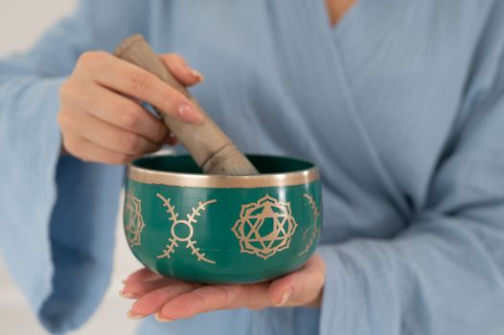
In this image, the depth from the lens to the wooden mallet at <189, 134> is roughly 60.9 centimeters.
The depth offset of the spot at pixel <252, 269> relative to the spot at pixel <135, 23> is -23.9 centimeters.
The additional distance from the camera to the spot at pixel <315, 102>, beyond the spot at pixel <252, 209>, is 19.7 centimeters.
